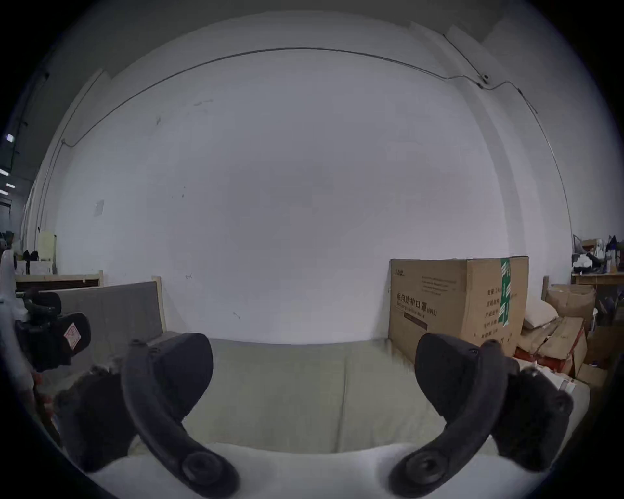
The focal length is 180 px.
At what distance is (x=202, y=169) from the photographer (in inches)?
40.65

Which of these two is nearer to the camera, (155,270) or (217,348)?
(217,348)

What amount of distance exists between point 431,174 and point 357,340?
1.22 metres

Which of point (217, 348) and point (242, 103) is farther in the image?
point (242, 103)

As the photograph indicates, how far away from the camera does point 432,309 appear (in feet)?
2.04

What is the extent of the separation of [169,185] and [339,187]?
3.907 feet

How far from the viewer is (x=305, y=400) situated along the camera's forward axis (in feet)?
1.64

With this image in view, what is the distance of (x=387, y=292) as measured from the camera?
3.385ft

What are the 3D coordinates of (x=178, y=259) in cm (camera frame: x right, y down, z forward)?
(-87.1, 6.2, 99.8)

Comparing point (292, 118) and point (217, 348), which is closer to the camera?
point (217, 348)

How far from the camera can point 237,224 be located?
3.358 feet

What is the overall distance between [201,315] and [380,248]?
1.19m

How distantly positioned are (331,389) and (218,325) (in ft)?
2.56

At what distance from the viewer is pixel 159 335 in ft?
2.79

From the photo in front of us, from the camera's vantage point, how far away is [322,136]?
1052mm

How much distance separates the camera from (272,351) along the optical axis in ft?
2.88

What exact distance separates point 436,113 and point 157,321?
2.70 m

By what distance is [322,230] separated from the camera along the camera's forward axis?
3.387 ft

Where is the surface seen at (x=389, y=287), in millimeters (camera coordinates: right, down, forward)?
(468, 223, 1032)

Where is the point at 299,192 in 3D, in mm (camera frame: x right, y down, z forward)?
(-71, -334, 1038)

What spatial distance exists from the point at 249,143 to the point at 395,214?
3.412ft
